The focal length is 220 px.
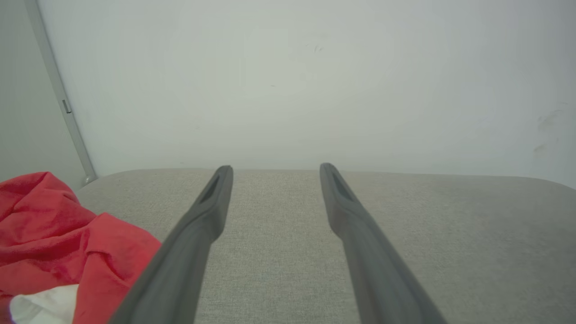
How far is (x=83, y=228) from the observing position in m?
0.22

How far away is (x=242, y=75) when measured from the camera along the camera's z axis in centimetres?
56.2

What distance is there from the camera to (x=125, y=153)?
0.65m

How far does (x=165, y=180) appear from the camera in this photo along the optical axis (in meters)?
0.43

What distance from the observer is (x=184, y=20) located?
507 millimetres

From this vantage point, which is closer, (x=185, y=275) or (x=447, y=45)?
(x=185, y=275)

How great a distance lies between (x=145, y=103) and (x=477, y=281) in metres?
0.75

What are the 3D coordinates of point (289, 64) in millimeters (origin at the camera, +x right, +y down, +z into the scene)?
(6, -228, 553)

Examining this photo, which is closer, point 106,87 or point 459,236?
point 459,236

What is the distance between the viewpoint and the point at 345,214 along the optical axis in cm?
7.4

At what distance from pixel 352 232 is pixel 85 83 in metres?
0.77

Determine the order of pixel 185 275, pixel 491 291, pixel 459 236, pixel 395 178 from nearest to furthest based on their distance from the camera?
pixel 185 275
pixel 491 291
pixel 459 236
pixel 395 178

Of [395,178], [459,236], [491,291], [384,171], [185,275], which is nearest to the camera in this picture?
[185,275]

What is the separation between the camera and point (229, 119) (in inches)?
23.94

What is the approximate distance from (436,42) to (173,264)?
0.70m

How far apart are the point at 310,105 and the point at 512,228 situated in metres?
0.47

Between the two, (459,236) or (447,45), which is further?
(447,45)

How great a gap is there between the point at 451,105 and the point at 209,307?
2.365 feet

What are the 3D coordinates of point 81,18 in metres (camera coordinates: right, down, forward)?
(-0.487, -0.324, 0.493)

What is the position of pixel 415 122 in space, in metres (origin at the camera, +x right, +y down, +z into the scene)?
(0.363, -0.092, 0.619)

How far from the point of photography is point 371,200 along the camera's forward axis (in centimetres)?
37.9

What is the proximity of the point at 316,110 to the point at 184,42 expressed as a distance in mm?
367

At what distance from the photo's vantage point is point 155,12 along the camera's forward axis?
0.50 meters
